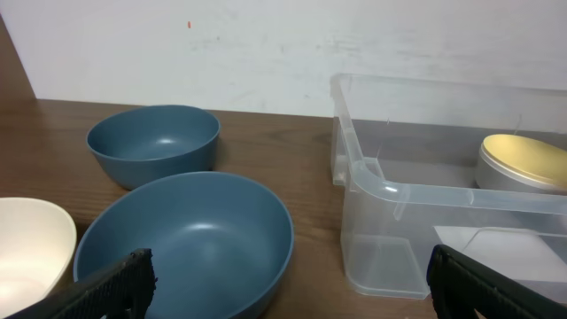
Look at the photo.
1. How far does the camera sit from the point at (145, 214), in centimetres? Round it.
28 centimetres
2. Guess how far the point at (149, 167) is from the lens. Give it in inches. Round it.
13 inches
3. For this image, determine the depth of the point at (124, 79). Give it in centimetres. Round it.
59 centimetres
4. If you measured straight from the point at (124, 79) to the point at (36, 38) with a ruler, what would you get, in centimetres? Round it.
17 centimetres
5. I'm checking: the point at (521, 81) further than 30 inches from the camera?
No
